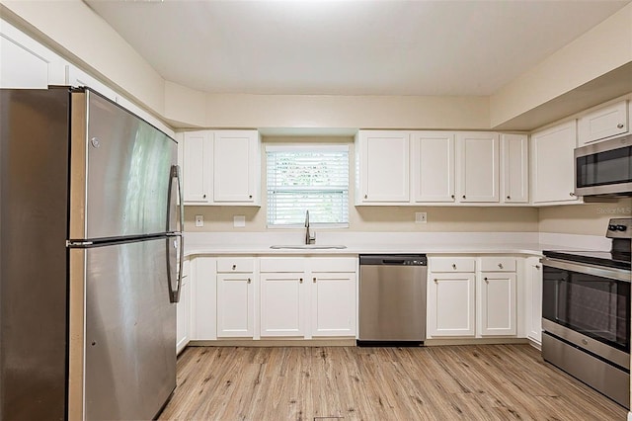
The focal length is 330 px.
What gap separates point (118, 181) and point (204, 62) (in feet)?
5.21

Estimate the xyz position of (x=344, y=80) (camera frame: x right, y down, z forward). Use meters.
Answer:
(0.25, -1.16, 2.97)

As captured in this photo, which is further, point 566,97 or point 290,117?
point 290,117

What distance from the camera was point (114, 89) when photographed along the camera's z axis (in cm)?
233

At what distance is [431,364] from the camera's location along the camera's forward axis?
2727mm

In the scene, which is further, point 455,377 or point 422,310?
point 422,310

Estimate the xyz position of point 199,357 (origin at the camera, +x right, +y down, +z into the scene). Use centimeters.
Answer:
(-100, 126, 284)

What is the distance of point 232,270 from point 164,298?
3.61 feet

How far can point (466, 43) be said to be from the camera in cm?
235

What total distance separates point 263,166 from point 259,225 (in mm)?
664

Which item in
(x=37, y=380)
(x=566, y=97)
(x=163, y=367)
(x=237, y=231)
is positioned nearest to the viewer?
(x=37, y=380)

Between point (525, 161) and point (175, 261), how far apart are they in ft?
11.3

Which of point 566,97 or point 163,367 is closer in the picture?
point 163,367

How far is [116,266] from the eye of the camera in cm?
146

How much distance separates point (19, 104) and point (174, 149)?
0.88 metres

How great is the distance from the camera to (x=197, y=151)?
3.36 metres

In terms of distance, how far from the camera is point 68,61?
1.88 m

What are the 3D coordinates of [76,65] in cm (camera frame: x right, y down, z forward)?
(-141, -85, 195)

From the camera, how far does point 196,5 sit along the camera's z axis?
194 centimetres

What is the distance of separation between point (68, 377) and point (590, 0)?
10.3ft

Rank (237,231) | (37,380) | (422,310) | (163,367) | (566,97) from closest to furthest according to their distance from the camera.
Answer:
1. (37,380)
2. (163,367)
3. (566,97)
4. (422,310)
5. (237,231)

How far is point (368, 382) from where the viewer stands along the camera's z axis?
2408 millimetres

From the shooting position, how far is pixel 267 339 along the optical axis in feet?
10.1
